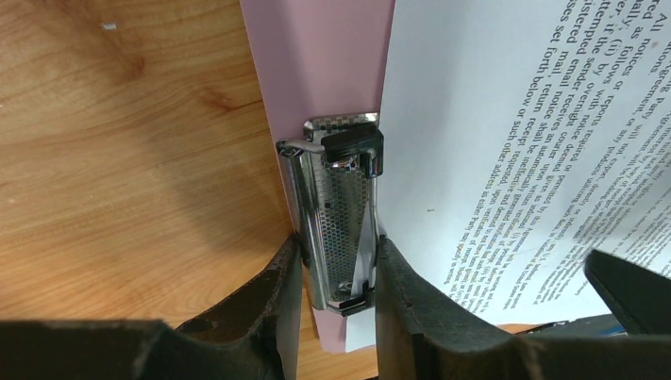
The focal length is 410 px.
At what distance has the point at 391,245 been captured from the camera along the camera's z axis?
5.13 inches

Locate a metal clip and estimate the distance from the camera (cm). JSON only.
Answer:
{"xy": [337, 211], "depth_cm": 12.7}

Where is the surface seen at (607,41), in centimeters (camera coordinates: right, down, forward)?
(7.1, -3.9, 10.4)

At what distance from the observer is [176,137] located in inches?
4.11

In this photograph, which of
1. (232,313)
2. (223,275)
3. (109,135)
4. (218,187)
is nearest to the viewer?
(232,313)

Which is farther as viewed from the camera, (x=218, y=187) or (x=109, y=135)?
(x=218, y=187)

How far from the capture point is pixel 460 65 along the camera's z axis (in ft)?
0.336

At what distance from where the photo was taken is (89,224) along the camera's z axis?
0.120 meters

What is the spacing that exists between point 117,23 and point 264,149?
1.80 inches

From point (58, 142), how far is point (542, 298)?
212mm

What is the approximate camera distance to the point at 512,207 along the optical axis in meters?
0.148

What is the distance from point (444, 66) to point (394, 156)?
0.030 metres

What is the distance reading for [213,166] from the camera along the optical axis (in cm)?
11.4

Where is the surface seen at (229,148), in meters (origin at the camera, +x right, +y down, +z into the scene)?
(-0.028, -0.011, 0.111)

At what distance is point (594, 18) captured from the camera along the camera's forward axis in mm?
99

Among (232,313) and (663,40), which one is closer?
(232,313)

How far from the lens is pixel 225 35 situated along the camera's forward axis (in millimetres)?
88

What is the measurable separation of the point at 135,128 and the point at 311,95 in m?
0.044
